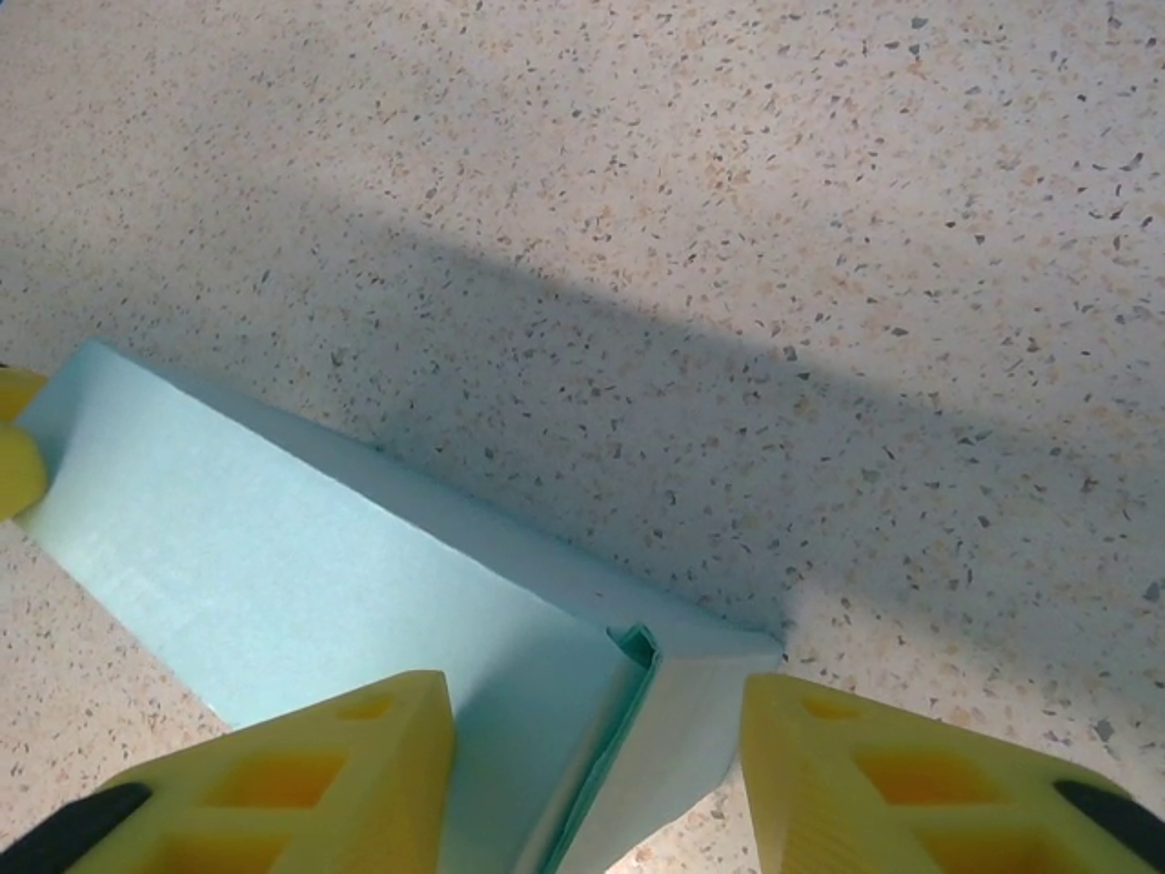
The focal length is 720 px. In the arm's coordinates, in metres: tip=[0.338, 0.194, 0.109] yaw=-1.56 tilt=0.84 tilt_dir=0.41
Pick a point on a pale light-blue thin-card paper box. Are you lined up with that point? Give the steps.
Pale light-blue thin-card paper box: at (293, 569)
Spot straight below the gripper: (595, 709)
Gap right in the picture ≈ -0.052 m
Gap up in the picture ≈ 0.021 m
Picture right, in the arm's axes = (cos(yaw), sin(yaw)) = (cos(-1.56), sin(-1.56)) = (0.011, -1.000)
Picture up, in the arm's axes = (-sin(yaw), cos(yaw)) = (1.000, 0.011)
Move = gap right × picture right + gap up × picture up = -0.052 × (0.011, -1.000) + 0.021 × (1.000, 0.011) = (0.020, 0.052) m
Target = tip + move = (0.338, 0.194) + (0.020, 0.052) = (0.358, 0.246) m
Distance to move = √(0.020² + 0.052²) = 0.056 m
Lined up (within 0.02 m)? 0.056 ≥ 0.02, so no
